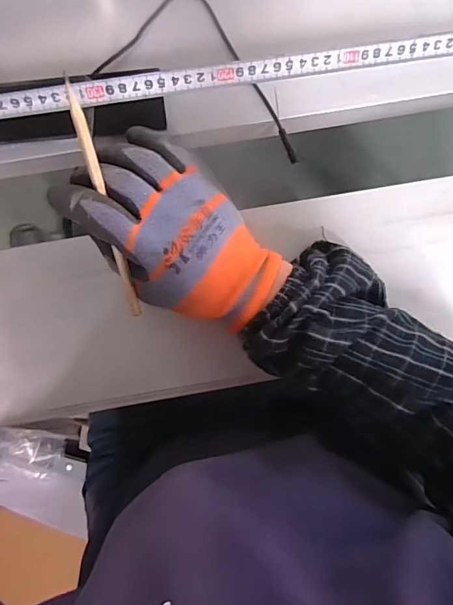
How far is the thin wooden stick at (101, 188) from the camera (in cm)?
30.0
